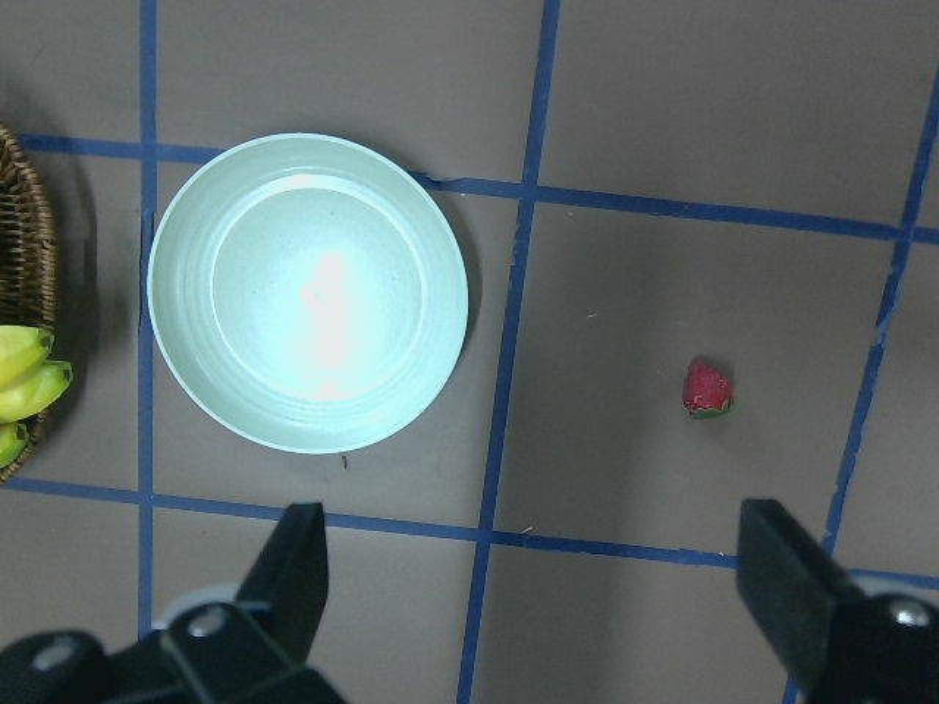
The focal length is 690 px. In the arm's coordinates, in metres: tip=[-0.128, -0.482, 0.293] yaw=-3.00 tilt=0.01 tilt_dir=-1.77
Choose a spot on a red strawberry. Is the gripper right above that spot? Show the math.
Red strawberry: at (709, 395)
Where the gripper would land: (508, 320)
Offset right in the picture ≈ 0.125 m
Offset up in the picture ≈ -0.045 m
Picture right, in the arm's axes = (cos(yaw), sin(yaw)) = (cos(-3.00), sin(-3.00)) = (-0.990, -0.141)
Picture up, in the arm's axes = (-sin(yaw), cos(yaw)) = (0.141, -0.990)
Move = offset right × picture right + offset up × picture up = 0.125 × (-0.990, -0.141) + (-0.045) × (0.141, -0.990) = (-0.130, 0.027) m
Goal = tip + move = (-0.128, -0.482) + (-0.130, 0.027) = (-0.258, -0.455) m
Distance to move = √((-0.130)² + 0.027²) = 0.133 m
Lined up (within 0.02 m)? 0.133 ≥ 0.02, so no
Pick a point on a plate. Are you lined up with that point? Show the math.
Plate: at (308, 275)
Where the gripper would land: (508, 320)
Offset right in the picture ≈ -0.127 m
Offset up in the picture ≈ 0.033 m
Picture right, in the arm's axes = (cos(yaw), sin(yaw)) = (cos(-3.00), sin(-3.00)) = (-0.990, -0.141)
Picture up, in the arm's axes = (-sin(yaw), cos(yaw)) = (0.141, -0.990)
Move = offset right × picture right + offset up × picture up = -0.127 × (-0.990, -0.141) + 0.033 × (0.141, -0.990) = (0.130, -0.015) m
Goal = tip + move = (-0.128, -0.482) + (0.130, -0.015) = (0.002, -0.497) m
Distance to move = √(0.130² + (-0.015)²) = 0.131 m
Lined up (within 0.02 m)? 0.131 ≥ 0.02, so no
